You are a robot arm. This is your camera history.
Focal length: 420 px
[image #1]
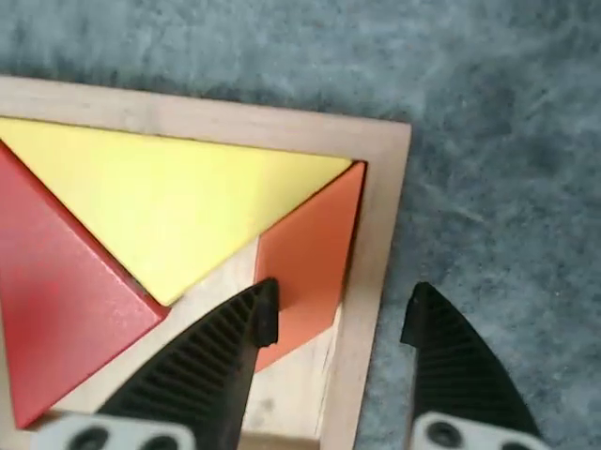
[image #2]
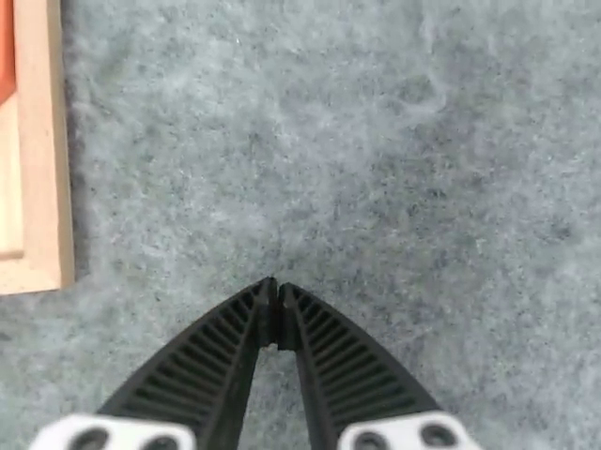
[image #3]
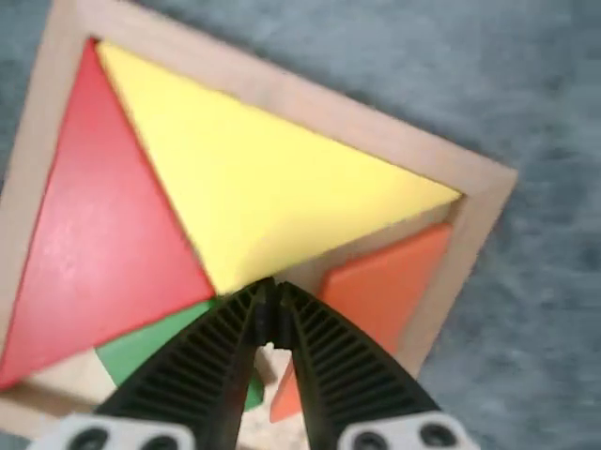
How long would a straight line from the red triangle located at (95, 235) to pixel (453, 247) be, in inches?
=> 4.0 inches
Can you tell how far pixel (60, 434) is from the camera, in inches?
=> 2.8 inches
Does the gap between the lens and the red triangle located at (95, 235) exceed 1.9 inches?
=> yes
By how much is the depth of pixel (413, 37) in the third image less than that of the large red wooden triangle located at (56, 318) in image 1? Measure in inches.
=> 0.9 inches
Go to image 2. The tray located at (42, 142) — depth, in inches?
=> 5.0 inches
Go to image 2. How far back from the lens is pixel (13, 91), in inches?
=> 5.2 inches
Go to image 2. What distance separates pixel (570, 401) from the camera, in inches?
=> 5.7 inches
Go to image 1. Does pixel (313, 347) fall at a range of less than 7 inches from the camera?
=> yes
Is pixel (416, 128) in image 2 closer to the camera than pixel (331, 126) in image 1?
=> no
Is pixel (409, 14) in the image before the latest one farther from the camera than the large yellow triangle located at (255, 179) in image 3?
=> yes
